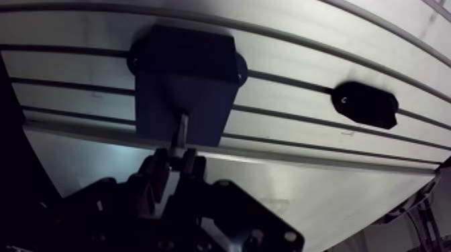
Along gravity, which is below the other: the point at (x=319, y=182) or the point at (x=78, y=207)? The point at (x=319, y=182).
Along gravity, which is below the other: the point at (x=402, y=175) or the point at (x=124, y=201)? The point at (x=402, y=175).
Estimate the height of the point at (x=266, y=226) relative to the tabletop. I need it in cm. 17.7 cm.
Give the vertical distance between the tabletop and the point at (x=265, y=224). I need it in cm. 17.6 cm.
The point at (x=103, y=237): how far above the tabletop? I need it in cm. 18.8 cm.
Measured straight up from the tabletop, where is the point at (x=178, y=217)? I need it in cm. 17.4 cm.
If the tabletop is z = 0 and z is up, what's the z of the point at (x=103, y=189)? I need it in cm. 15.4 cm.
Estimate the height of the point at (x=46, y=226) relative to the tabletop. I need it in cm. 18.4 cm.
